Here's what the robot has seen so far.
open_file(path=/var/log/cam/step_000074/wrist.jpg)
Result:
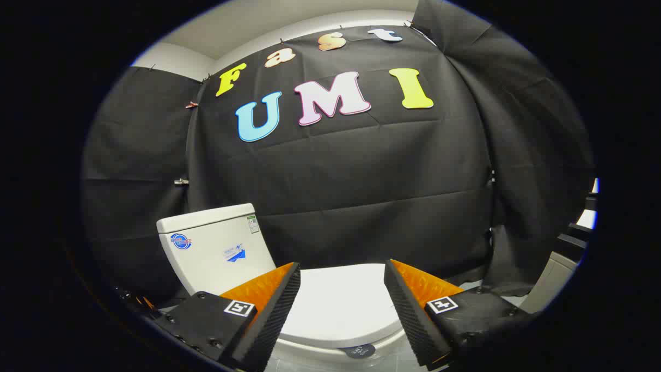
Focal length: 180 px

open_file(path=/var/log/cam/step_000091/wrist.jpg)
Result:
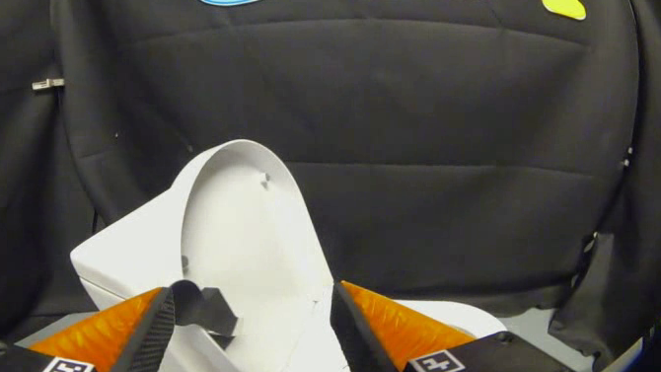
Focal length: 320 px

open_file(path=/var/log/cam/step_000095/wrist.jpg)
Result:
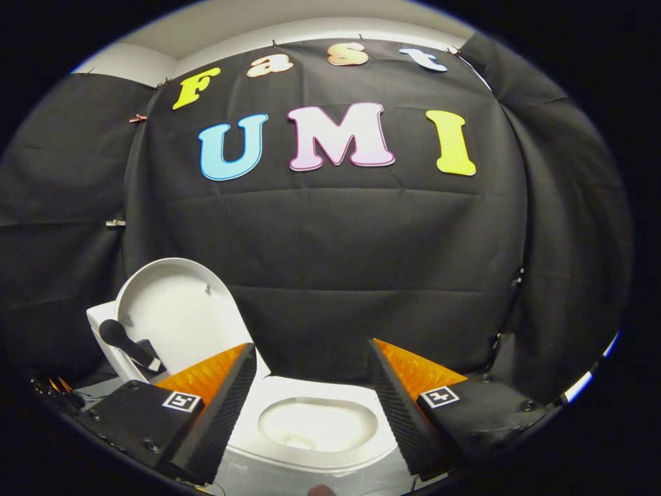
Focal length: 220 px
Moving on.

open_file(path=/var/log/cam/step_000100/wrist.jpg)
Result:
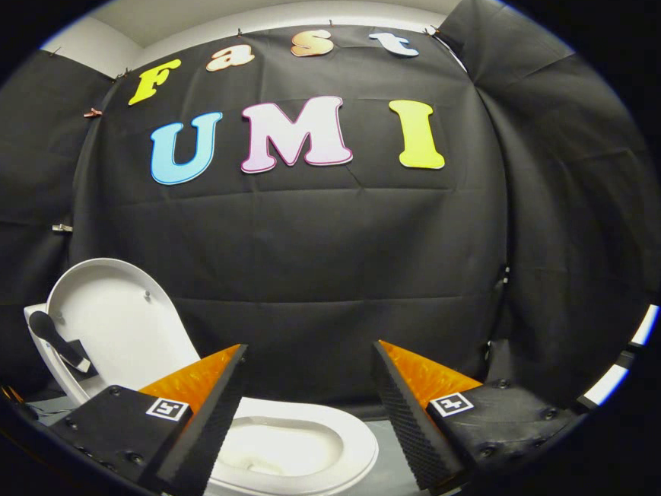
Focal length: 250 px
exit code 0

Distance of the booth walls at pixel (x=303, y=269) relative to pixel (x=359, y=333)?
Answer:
310 mm.
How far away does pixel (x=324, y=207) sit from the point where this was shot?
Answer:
748 mm.
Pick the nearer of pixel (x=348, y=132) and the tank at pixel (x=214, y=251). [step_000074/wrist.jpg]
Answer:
The tank at pixel (x=214, y=251).
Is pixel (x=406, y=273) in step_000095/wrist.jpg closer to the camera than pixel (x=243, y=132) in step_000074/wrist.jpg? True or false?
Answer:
True.
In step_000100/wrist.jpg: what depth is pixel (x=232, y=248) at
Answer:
753 mm.
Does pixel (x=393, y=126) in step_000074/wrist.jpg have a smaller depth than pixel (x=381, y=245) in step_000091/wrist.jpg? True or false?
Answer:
True.
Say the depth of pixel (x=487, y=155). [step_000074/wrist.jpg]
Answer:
626 mm.
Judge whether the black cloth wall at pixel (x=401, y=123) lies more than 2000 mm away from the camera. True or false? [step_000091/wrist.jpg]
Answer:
False.
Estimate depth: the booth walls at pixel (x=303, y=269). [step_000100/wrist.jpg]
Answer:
758 mm.
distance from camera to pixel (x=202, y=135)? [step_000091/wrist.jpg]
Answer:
827 mm.
